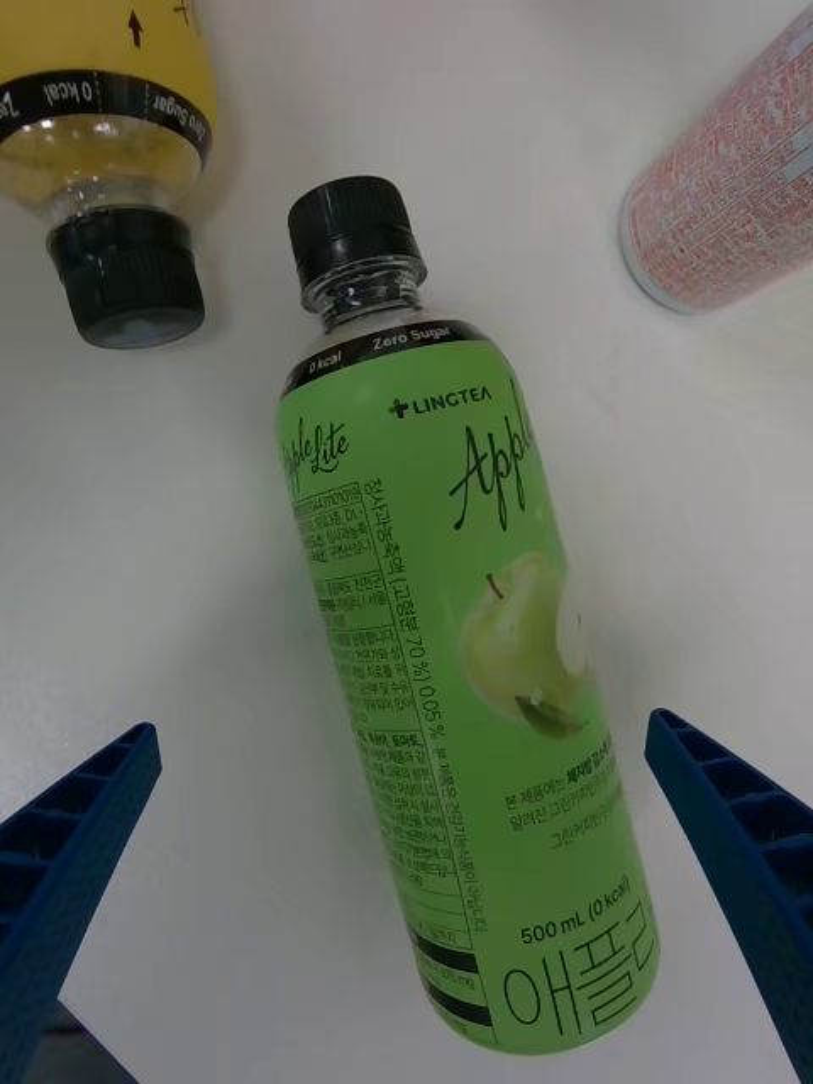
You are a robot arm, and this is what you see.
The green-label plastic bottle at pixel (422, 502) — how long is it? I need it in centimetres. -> Roughly 20.3 cm at its longest.
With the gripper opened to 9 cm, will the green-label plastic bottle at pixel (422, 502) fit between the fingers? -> Yes
